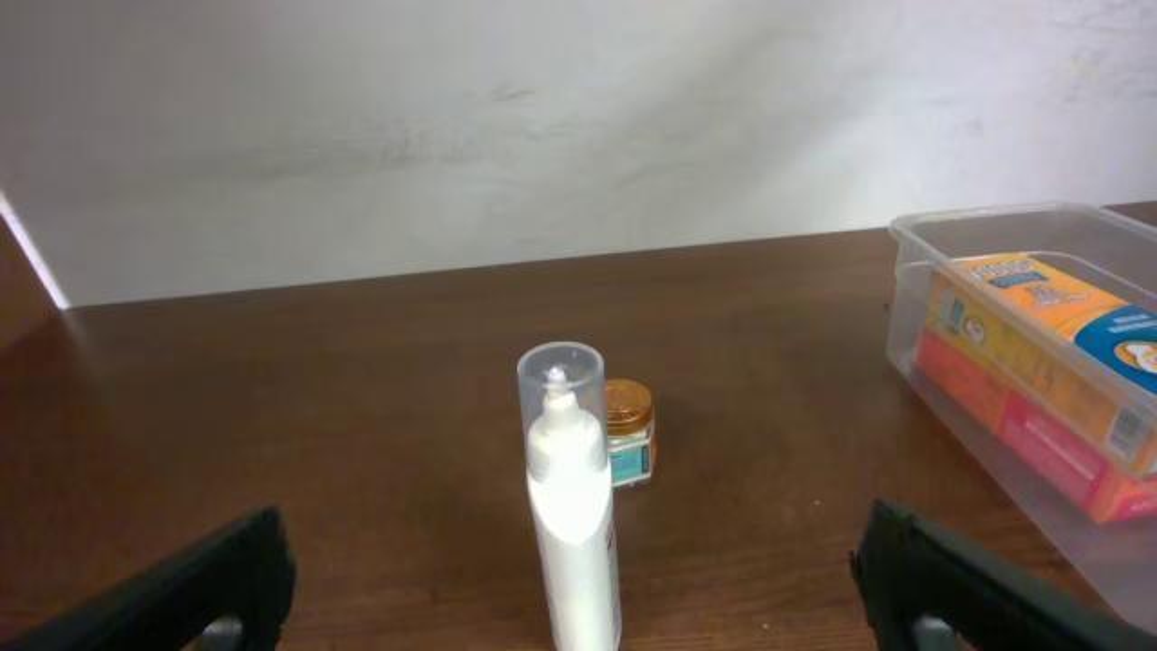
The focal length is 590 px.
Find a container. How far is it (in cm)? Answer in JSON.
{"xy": [1062, 463], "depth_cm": 27.0}
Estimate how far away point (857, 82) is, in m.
0.559
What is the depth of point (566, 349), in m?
0.199
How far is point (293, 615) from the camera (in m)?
0.281
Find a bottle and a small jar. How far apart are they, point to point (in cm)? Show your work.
Bottle: pixel (561, 367), depth ≈ 19.2 cm
Small jar: pixel (628, 396), depth ≈ 31.8 cm
Offset in the image plane ≈ 4.0 cm
Depth offset = 31.8 - 19.2 = 12.6 cm
Total distance = √(offset in the image plane² + depth offset²) = √(4.0² + 12.6²) = 13.2 cm
